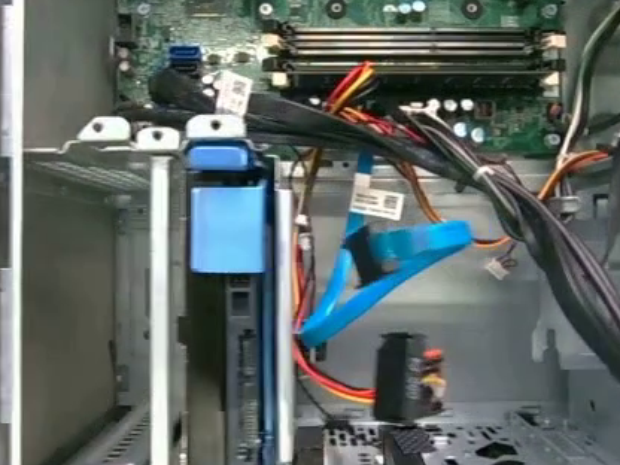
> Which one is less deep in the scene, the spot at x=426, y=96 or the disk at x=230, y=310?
The disk at x=230, y=310.
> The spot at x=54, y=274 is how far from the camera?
~250 millimeters.
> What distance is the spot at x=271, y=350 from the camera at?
~190 millimeters.
